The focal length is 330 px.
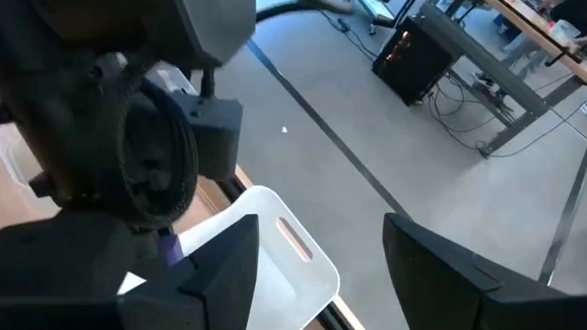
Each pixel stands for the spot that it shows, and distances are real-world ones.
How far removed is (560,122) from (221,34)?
483.0cm

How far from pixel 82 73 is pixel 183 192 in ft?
0.217

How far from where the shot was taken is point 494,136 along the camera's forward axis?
2.883m

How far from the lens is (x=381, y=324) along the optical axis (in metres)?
1.389

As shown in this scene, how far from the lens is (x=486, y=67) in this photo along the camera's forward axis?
2420 mm

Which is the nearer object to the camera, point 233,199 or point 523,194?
point 233,199

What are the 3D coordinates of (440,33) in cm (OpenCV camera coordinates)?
(109.1, -98.1, 245.1)

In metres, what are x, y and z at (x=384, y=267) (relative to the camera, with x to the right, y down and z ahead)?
(0.440, 0.497, 1.582)

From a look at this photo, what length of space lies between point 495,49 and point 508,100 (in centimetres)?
44.2

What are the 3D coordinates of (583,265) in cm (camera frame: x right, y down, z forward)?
(210.0, 73.0, 234.7)

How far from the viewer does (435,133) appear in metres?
2.633

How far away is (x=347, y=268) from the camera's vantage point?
58.62 inches

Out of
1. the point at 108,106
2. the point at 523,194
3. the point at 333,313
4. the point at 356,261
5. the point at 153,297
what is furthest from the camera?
the point at 523,194

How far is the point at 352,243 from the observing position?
1593 mm

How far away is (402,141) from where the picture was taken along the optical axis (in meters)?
2.356

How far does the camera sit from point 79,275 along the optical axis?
11.3 centimetres

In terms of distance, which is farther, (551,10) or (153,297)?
(551,10)

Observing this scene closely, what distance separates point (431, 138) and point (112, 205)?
2677mm

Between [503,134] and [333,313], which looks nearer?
[333,313]

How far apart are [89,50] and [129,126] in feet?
0.114

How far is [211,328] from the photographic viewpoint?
64mm

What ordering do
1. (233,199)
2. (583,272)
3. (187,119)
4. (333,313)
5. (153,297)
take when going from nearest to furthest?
(153,297) < (187,119) < (333,313) < (233,199) < (583,272)

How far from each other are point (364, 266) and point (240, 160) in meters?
0.777
